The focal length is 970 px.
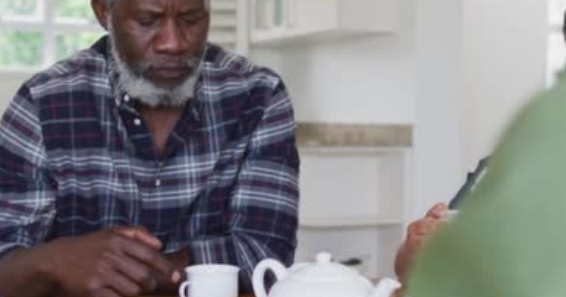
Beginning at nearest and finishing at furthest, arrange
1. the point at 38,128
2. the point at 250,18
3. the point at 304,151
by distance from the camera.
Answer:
1. the point at 38,128
2. the point at 304,151
3. the point at 250,18

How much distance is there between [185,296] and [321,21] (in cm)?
228

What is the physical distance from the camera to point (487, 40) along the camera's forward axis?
356cm

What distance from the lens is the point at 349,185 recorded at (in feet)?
11.7

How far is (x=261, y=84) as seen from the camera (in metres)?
1.96

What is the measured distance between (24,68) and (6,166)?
350 centimetres

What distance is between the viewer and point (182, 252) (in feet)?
5.45

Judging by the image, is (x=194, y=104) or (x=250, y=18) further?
(x=250, y=18)

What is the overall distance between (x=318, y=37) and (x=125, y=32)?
7.41 feet

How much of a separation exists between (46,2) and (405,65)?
2445 millimetres

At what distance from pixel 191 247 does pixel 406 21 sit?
203 cm

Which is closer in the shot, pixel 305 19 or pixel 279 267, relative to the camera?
pixel 279 267

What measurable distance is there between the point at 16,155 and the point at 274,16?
8.82 ft

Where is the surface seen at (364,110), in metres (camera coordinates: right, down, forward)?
(0.33, -0.15, 3.89)

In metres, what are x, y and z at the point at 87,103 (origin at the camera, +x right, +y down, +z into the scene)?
(-0.37, -0.09, 1.87)

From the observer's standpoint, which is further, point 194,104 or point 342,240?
point 342,240

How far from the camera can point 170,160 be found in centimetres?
187

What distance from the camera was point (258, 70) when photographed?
78.6 inches

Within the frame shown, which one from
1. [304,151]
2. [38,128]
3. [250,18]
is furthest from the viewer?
[250,18]

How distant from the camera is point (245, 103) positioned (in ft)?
6.37

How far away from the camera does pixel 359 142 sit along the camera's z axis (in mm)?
3463

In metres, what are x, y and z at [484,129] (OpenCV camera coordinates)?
(0.74, -0.07, 3.55)

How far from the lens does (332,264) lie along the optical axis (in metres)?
1.20
